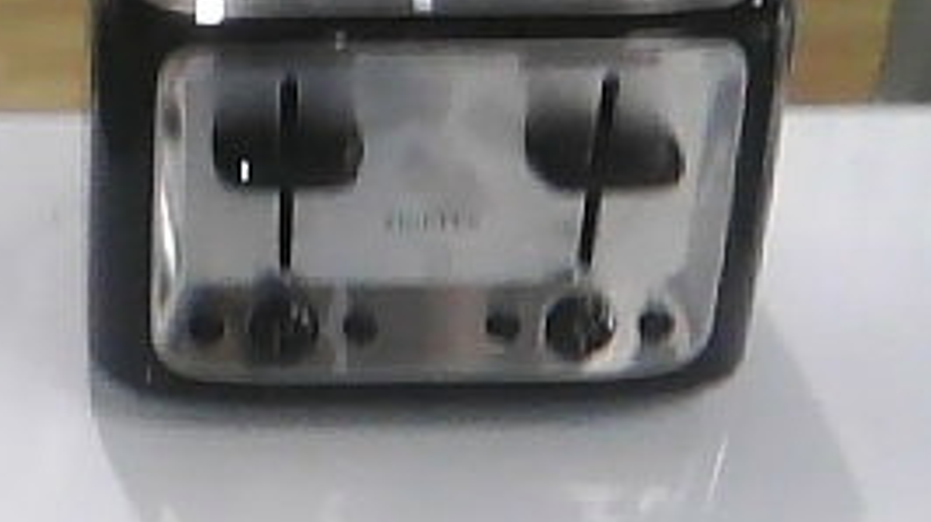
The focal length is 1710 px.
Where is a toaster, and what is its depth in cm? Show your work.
Position in the image: (439, 92)
Edge pixels: (92, 112), (778, 112)
Span in pixels = 778 − 92 = 686 px
Real span ≈ 24.9 cm
Distance from the camera = focal length × real span / span in pixels = 1710 × 24.9 / 686 = 62.1 cm
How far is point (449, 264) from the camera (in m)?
0.65
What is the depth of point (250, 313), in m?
0.66
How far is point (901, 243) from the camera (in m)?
0.82
